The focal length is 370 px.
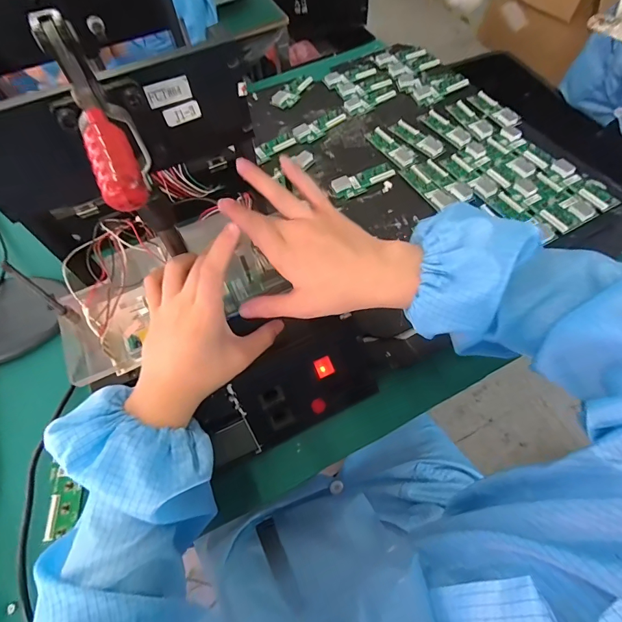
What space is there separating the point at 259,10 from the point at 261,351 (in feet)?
3.966

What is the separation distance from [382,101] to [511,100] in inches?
23.98

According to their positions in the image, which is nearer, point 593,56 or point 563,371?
point 563,371

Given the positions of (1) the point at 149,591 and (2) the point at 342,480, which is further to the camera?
(2) the point at 342,480

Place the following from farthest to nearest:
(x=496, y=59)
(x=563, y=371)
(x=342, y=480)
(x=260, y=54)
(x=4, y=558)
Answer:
(x=260, y=54) → (x=496, y=59) → (x=342, y=480) → (x=4, y=558) → (x=563, y=371)

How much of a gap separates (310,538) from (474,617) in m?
0.361

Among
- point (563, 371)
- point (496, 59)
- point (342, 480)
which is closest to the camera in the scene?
point (563, 371)

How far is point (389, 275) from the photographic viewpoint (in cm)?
29.1

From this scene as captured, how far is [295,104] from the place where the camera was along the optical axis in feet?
2.184

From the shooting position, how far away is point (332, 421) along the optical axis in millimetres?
413

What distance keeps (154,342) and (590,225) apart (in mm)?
547

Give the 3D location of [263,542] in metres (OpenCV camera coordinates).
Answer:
(-0.065, 0.316, 0.507)

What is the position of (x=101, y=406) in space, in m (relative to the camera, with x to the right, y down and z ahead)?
(-0.155, 0.071, 0.276)

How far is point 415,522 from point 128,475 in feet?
1.279

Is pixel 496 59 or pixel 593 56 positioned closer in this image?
pixel 593 56

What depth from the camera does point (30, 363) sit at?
1.577 ft

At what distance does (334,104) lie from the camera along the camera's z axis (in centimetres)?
65.2

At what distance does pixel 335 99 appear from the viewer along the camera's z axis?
2.175ft

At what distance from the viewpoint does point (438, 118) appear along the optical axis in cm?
62.4

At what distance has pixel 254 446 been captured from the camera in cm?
37.7

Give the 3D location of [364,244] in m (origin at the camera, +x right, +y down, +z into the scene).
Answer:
(0.043, -0.053, 0.295)

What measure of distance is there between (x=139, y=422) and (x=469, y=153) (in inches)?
22.57

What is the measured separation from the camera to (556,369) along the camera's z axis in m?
0.302
